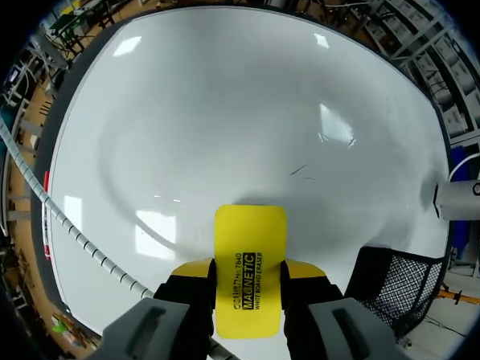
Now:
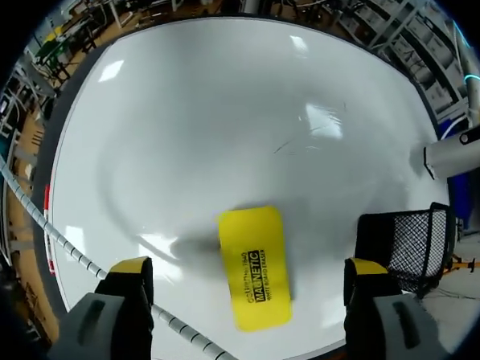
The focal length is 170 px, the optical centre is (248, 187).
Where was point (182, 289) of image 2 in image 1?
hidden
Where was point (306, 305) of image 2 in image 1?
hidden
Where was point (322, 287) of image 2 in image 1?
hidden
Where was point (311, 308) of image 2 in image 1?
hidden
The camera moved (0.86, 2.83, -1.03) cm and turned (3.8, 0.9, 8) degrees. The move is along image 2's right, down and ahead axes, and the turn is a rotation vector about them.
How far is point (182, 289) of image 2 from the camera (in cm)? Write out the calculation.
In image 1: hidden, so can't triangulate
Depth ≈ 13.2 cm
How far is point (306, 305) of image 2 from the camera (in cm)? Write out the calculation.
In image 1: hidden, so can't triangulate
Depth ≈ 14.2 cm
